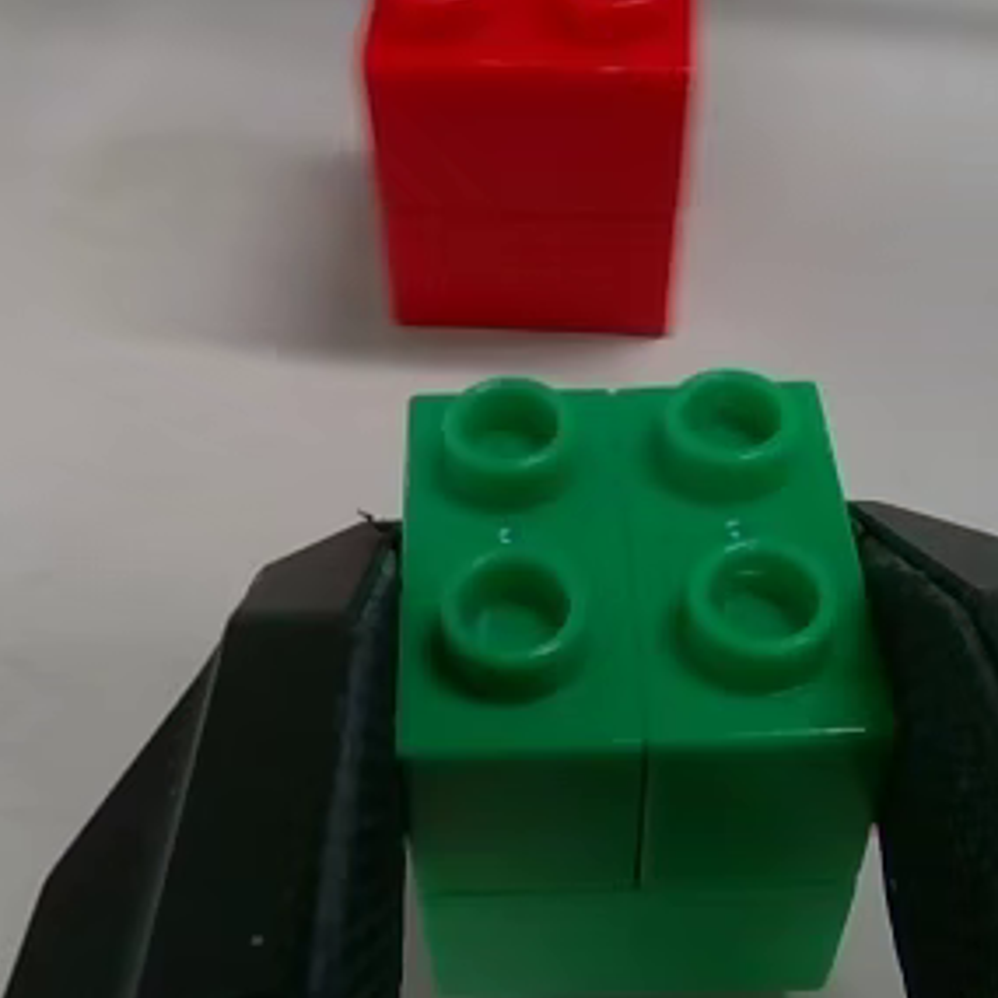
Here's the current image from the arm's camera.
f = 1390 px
### Depth-wise, which is further back, the green cube at pixel (x=520, y=660) or the red cube at pixel (x=527, y=47)?
the red cube

### For the log: distance between the red cube at pixel (x=527, y=47) and the green cube at pixel (x=520, y=660)?
6.5cm

### the green cube at pixel (x=520, y=660), width
1.5cm

### I need the length of the green cube at pixel (x=520, y=660).
3.5cm

